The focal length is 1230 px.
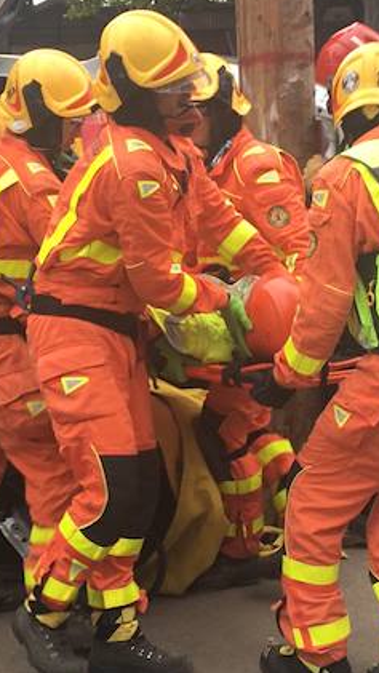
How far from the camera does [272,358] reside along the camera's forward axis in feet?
13.2

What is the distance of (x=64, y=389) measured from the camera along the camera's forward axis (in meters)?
3.84

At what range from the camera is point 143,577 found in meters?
4.70

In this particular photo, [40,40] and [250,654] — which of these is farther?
[40,40]

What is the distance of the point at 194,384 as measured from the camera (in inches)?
186

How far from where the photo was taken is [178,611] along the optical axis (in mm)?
4608

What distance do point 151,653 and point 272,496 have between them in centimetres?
139

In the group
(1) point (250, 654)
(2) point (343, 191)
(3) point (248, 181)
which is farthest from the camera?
(3) point (248, 181)

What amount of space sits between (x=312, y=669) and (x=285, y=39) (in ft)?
8.91

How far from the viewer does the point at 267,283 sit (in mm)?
4062

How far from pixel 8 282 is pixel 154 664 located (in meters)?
1.47

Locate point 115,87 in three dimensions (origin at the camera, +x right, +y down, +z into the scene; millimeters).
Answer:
(-228, -772, 3837)

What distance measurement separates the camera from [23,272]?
4.47 metres

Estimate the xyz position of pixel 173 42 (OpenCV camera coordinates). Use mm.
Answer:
(-49, -896, 3780)

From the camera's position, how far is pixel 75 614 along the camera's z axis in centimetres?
425

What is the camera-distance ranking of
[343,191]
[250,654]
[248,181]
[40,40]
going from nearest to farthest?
[343,191] < [250,654] < [248,181] < [40,40]

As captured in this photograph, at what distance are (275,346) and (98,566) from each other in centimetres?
92

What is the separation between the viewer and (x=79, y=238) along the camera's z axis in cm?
384

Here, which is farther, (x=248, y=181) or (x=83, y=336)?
(x=248, y=181)

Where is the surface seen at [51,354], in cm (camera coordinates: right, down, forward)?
(-44, 6, 389)

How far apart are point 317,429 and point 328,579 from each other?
471 millimetres

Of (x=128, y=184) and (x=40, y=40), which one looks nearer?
(x=128, y=184)

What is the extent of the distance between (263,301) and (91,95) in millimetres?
910
